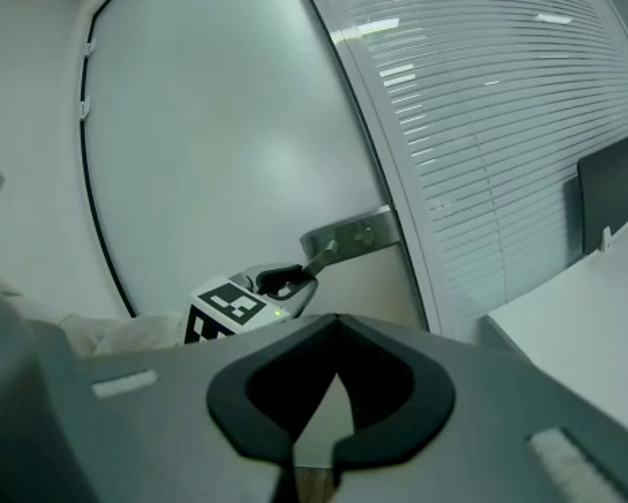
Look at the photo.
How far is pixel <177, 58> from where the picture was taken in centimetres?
32.2 cm
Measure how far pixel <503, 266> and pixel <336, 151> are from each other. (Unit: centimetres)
41.8 cm
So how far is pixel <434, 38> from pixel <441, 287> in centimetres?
49.0 cm
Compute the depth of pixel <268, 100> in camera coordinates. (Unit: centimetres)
32.4 cm
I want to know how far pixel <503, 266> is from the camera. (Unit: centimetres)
32.5 cm
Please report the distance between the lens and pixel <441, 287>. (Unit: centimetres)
34.2 cm
